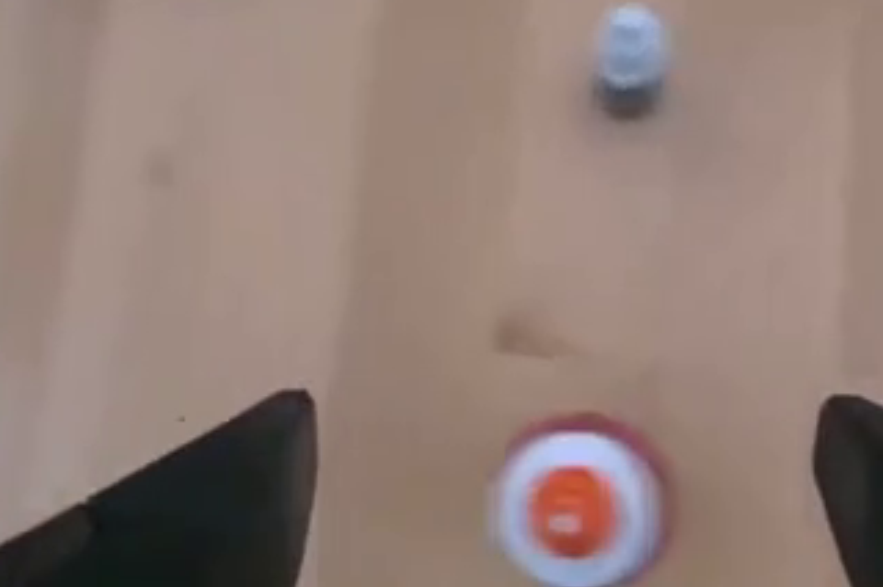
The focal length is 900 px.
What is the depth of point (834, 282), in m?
0.245
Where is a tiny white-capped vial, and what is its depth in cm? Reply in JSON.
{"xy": [630, 53], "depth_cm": 23.1}
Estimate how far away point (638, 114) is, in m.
0.261
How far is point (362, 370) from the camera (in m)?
0.264
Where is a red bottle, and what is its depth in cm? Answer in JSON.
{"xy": [572, 505], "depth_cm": 15.4}
